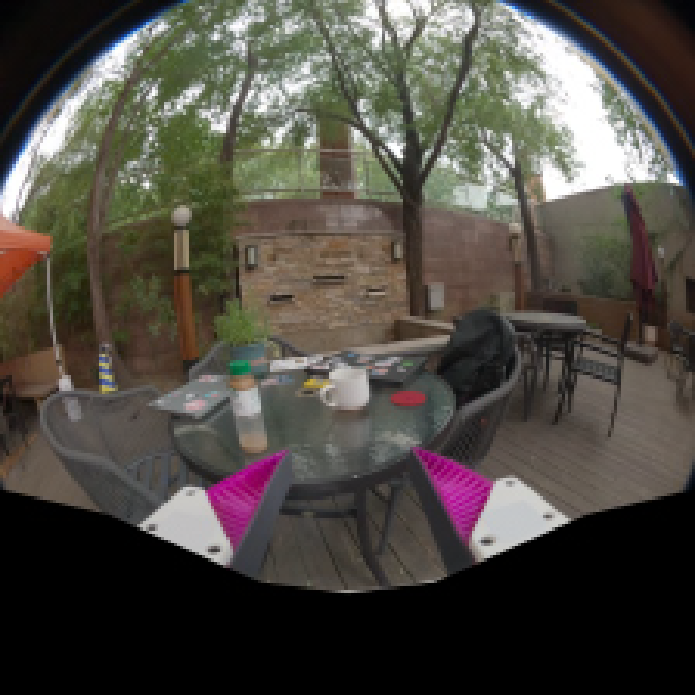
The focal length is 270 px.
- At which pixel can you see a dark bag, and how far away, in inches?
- x=476, y=352, 34.3 inches
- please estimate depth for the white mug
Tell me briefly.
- 23.0 inches or so.
